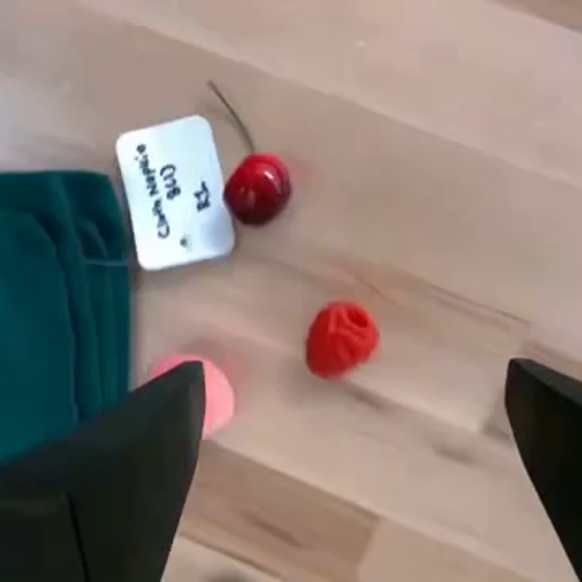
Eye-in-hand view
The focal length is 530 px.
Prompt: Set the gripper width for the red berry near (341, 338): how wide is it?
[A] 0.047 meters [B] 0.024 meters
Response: [B]

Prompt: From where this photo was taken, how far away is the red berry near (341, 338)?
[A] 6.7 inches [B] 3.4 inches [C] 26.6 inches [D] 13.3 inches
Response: [A]

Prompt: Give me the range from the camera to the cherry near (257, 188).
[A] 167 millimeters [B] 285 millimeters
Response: [A]

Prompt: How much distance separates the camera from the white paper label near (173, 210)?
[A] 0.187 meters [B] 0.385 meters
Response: [A]

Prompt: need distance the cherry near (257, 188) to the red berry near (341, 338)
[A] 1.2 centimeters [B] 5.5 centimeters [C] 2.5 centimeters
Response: [B]

